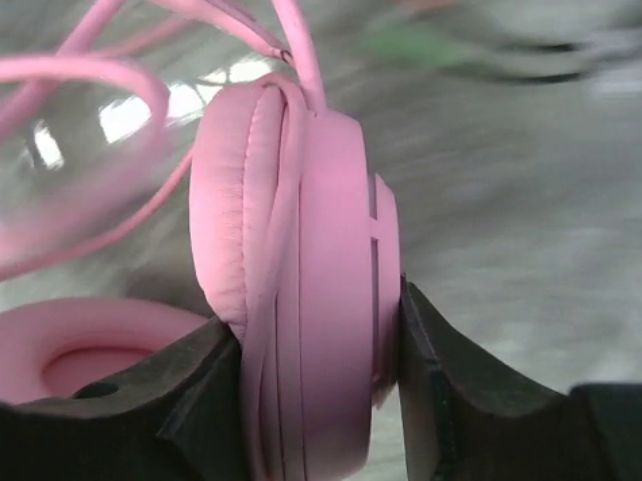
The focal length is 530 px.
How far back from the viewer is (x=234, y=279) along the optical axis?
109 millimetres

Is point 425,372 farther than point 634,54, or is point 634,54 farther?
point 634,54

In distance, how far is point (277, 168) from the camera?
114 mm

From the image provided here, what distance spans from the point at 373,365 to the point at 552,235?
0.121 meters

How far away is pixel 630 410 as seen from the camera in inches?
1.25

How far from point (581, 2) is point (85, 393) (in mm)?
193

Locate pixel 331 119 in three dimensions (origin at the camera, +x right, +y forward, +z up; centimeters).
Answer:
(0.3, 12.5, 2.9)

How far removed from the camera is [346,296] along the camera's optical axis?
0.112 metres

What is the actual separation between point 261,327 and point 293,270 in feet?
0.043

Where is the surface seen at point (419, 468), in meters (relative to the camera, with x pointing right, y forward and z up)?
(0.016, 0.085, -0.037)

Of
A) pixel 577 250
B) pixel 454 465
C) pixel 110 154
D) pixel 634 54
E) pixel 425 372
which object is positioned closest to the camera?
pixel 454 465

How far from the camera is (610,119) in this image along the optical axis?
0.189 m

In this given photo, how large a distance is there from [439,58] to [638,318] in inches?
5.18

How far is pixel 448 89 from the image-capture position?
0.195 meters

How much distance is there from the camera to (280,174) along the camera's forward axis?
11.2 cm

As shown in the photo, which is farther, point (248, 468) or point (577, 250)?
point (577, 250)

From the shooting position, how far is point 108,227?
23.3cm

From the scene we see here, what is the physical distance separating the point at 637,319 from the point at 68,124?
0.811 ft

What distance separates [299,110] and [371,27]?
92 mm

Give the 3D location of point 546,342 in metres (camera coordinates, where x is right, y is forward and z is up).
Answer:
(0.094, 0.218, -0.043)

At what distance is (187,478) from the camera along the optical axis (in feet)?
0.233

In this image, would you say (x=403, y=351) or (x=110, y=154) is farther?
(x=110, y=154)

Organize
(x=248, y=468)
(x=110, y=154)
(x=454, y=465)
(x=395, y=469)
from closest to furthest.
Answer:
(x=454, y=465) < (x=248, y=468) < (x=110, y=154) < (x=395, y=469)
